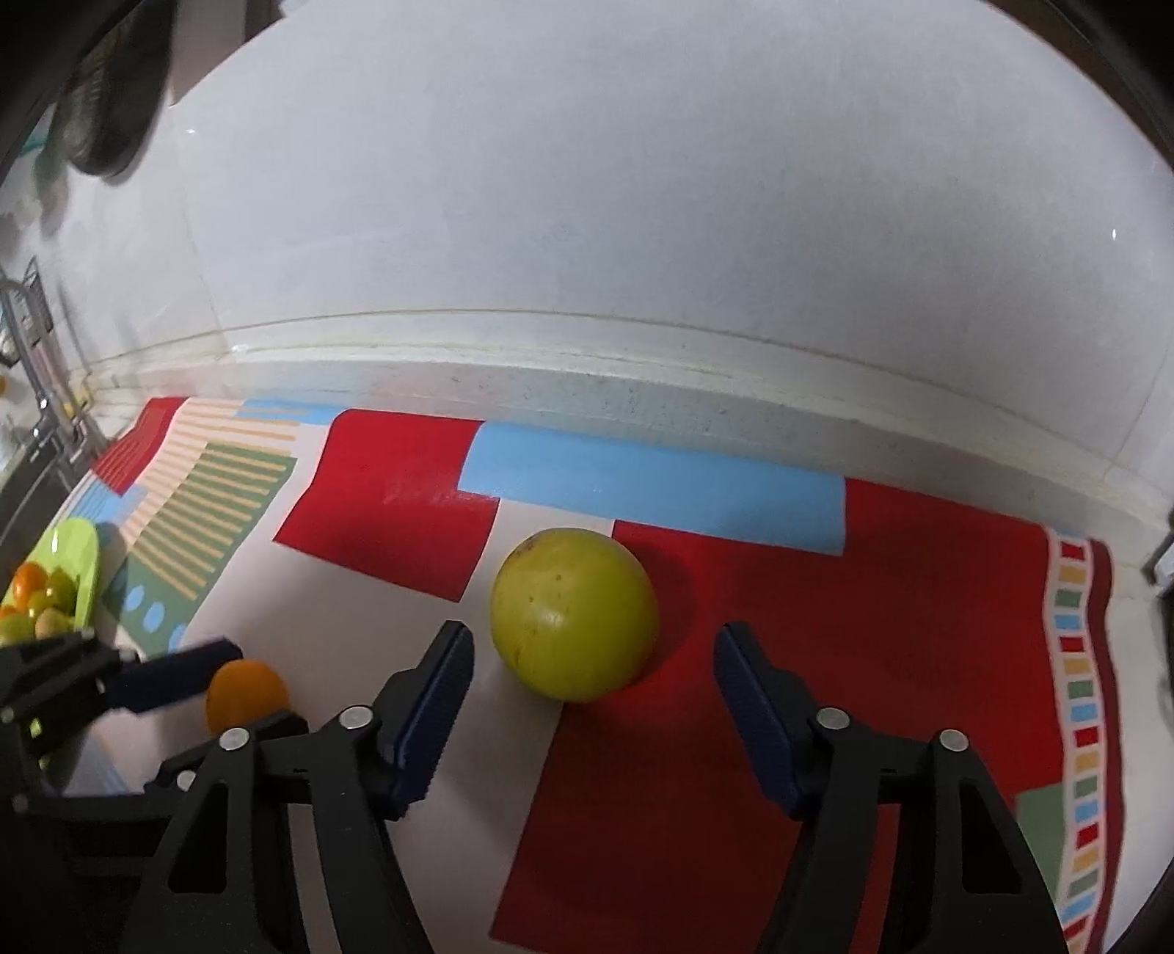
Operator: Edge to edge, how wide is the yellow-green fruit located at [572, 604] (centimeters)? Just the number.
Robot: 4.4
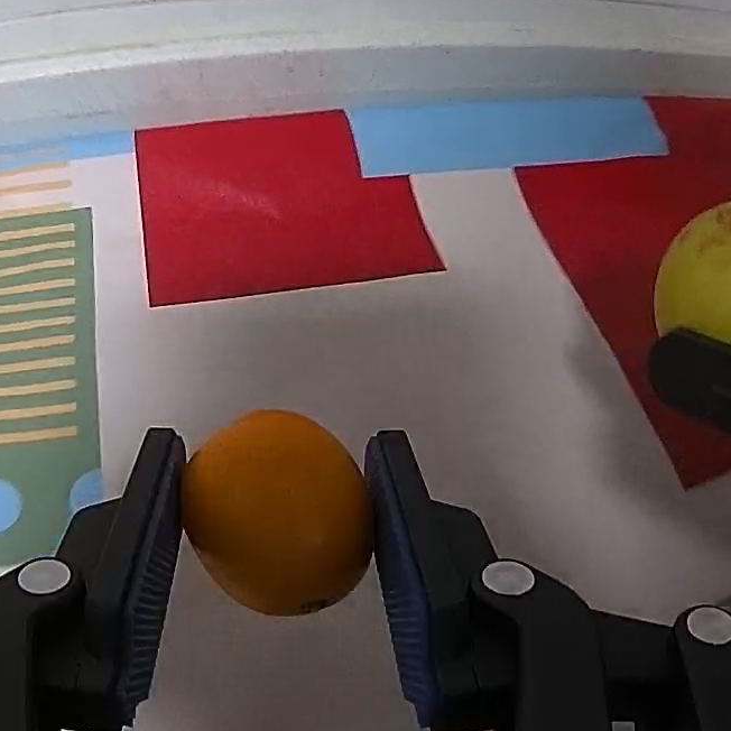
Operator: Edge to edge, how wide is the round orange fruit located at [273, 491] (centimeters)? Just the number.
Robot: 2.9
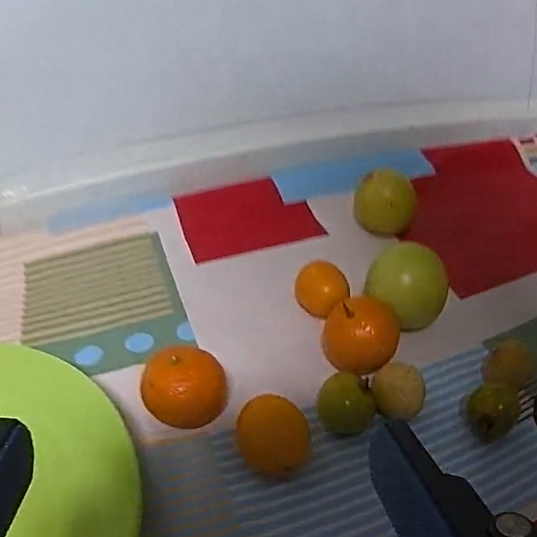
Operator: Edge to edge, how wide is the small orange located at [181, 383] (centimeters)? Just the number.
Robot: 4.1
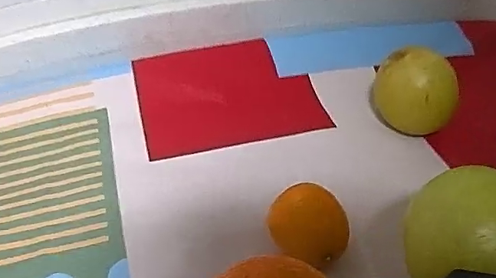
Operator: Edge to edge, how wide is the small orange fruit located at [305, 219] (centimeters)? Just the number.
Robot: 3.0
